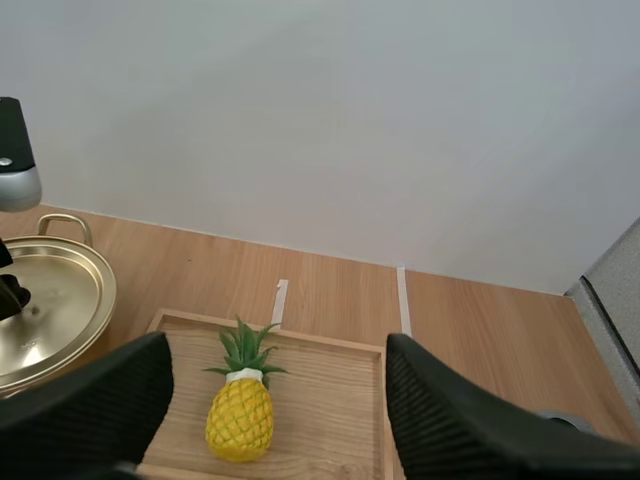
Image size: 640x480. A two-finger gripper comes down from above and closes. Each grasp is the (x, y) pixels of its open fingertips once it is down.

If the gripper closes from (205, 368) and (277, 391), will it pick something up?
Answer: Yes

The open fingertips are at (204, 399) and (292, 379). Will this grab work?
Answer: Yes

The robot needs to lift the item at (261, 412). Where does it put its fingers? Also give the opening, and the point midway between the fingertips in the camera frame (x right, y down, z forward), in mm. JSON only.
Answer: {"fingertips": [[197, 381], [283, 397]], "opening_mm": 82, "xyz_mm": [-78, 137, 364]}

